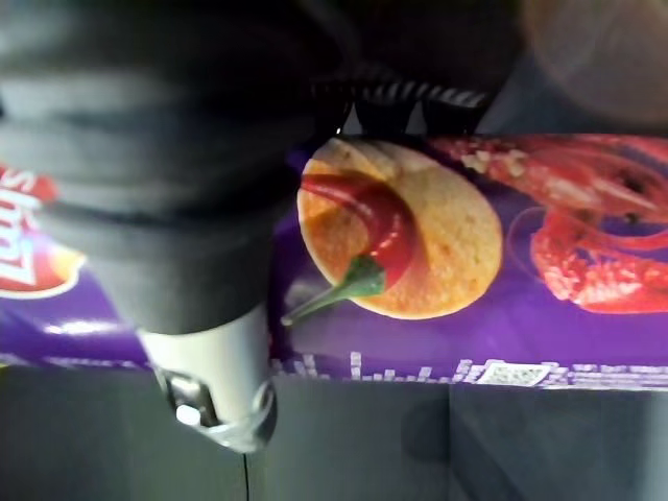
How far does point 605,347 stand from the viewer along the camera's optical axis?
0.252 feet

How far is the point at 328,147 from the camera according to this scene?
0.258 ft

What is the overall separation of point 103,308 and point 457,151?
9.6cm

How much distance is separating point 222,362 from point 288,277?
0.024 meters

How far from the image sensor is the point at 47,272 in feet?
0.244

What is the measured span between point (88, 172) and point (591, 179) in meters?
0.103

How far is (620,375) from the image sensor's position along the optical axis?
0.080 meters

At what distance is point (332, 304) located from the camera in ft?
0.251

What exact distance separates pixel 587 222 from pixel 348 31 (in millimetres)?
68

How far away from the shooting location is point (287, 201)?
0.059 meters

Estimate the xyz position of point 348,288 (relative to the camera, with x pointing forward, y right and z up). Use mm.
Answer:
(76, 5, -6)

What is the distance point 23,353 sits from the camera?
8.2 centimetres

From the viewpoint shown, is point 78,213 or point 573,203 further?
point 573,203

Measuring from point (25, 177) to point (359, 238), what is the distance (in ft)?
0.261

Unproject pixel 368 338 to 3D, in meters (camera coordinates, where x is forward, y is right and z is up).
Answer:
(0.079, 0.011, -0.019)

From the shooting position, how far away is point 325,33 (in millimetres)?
55

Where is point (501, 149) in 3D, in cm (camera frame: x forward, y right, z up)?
(8.0, 4.4, 2.8)

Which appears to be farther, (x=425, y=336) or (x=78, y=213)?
(x=425, y=336)

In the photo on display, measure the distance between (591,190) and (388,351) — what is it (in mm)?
62

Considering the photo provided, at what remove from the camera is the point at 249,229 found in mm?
55

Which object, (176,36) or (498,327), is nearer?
(176,36)
